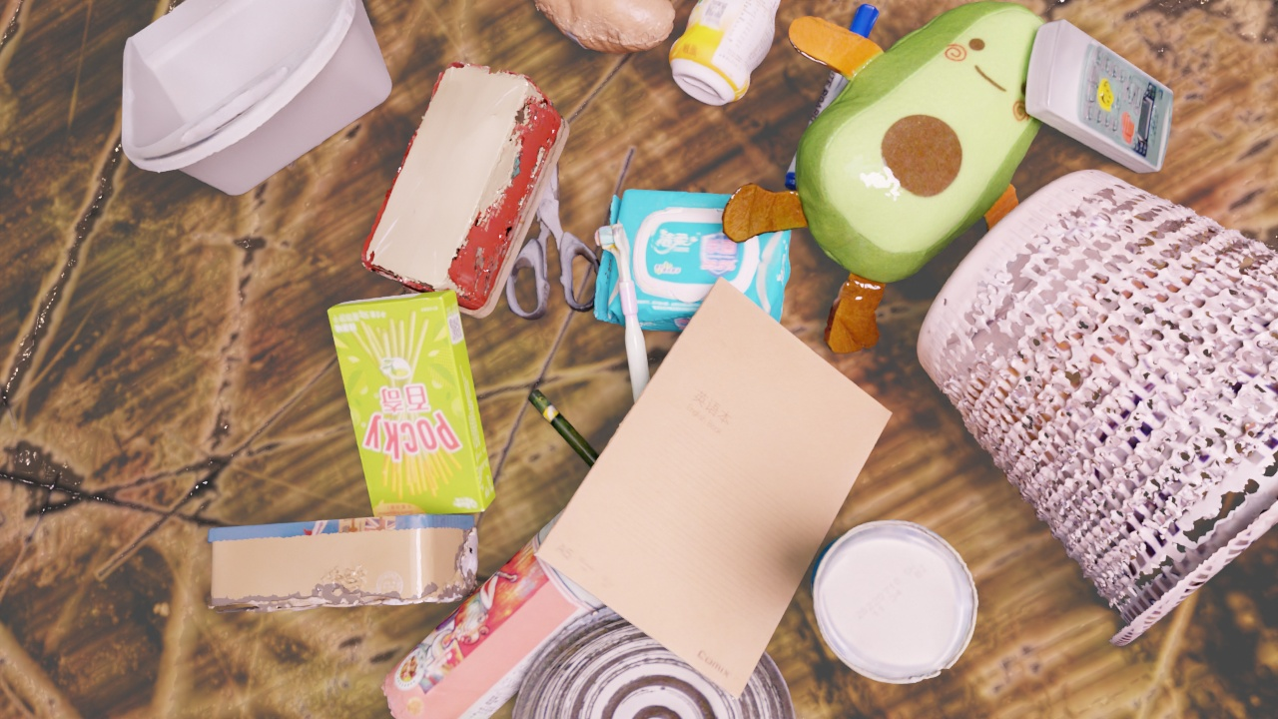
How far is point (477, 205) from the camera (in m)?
0.623
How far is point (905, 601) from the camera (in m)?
0.459
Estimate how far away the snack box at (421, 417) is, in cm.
63.6
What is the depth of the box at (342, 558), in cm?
62.7
